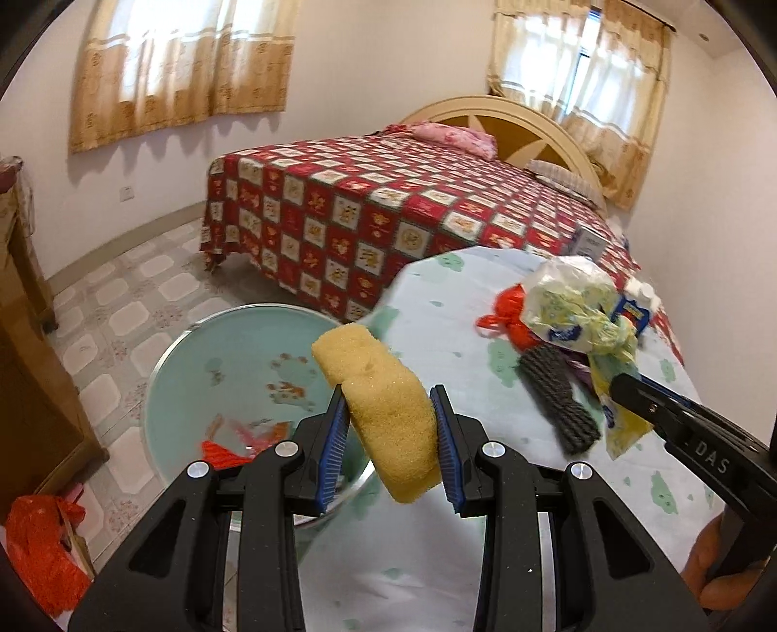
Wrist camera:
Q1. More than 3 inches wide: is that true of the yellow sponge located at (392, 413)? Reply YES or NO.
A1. NO

